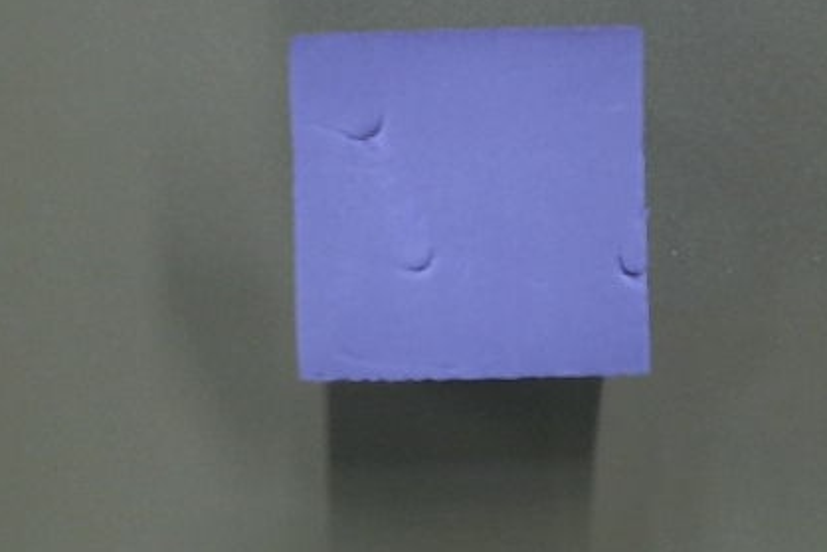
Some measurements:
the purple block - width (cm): 6.0
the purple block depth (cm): 15.8
